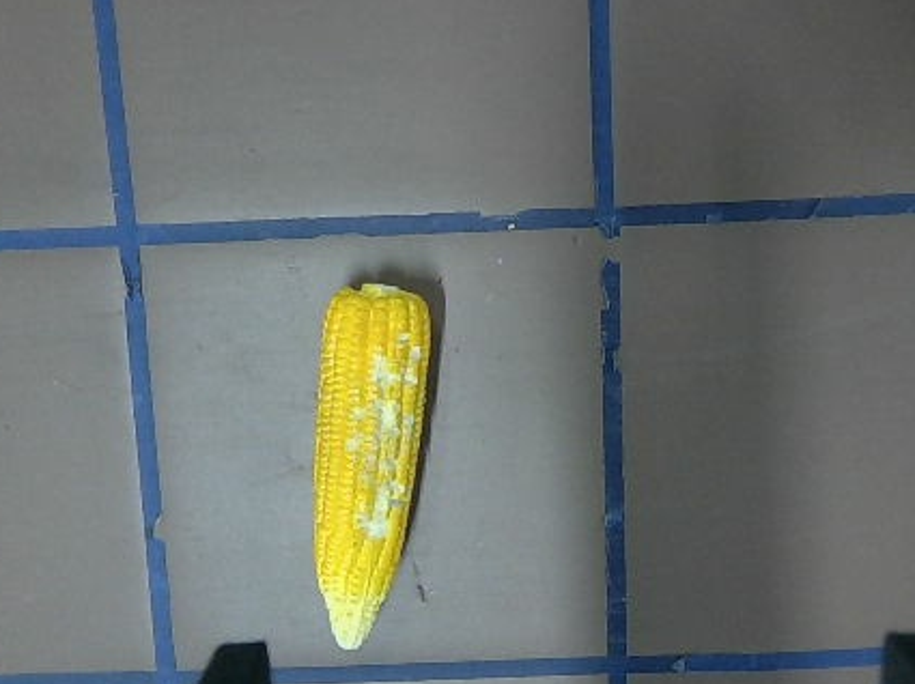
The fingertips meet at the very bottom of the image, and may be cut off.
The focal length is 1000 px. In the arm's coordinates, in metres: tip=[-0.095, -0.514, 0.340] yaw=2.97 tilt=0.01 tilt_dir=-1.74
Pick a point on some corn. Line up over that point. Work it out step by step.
Corn: pixel (371, 463)
Where the gripper would land: (520, 346)
Offset right in the picture ≈ -0.073 m
Offset up in the picture ≈ -0.048 m
Picture right, in the arm's axes = (cos(yaw), sin(yaw)) = (cos(2.97), sin(2.97)) = (-0.985, 0.171)
Picture up, in the arm's axes = (-sin(yaw), cos(yaw)) = (-0.171, -0.985)
Move = offset right × picture right + offset up × picture up = -0.073 × (-0.985, 0.171) + (-0.048) × (-0.171, -0.985) = (0.080, 0.035) m
Goal = tip + move = (-0.095, -0.514) + (0.080, 0.035) = (-0.015, -0.479) m
Distance to move = √(0.080² + 0.035²) = 0.087 m
Lined up before the move (within 0.02 m)? 0.087 ≥ 0.02, so no
